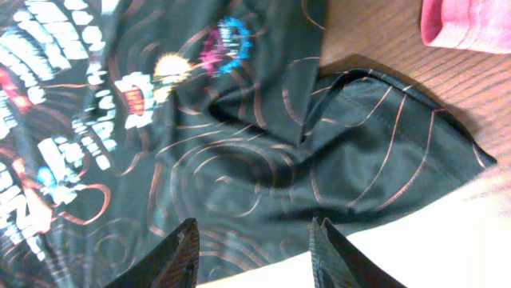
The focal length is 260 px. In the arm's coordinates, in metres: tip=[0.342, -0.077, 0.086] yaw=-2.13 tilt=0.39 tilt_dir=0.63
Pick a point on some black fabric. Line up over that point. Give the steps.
Black fabric: at (176, 121)
Going straight down, the gripper lands at: (303, 156)
Error right in the picture ≈ -0.104 m
Error up in the picture ≈ 0.017 m
Picture right, in the arm's axes = (cos(yaw), sin(yaw)) = (cos(-2.13), sin(-2.13)) = (-0.531, -0.848)
Picture up, in the arm's axes = (-sin(yaw), cos(yaw)) = (0.848, -0.531)
Move = error right · picture right + error up · picture up = -0.104 · (-0.531, -0.848) + 0.017 · (0.848, -0.531) = (0.070, 0.079) m
Goal = tip + move = (0.342, -0.077) + (0.070, 0.079) = (0.412, 0.002) m
Length of the move = √(0.070² + 0.079²) = 0.106 m
Lined up already (within 0.02 m)? 0.106 ≥ 0.02, so no
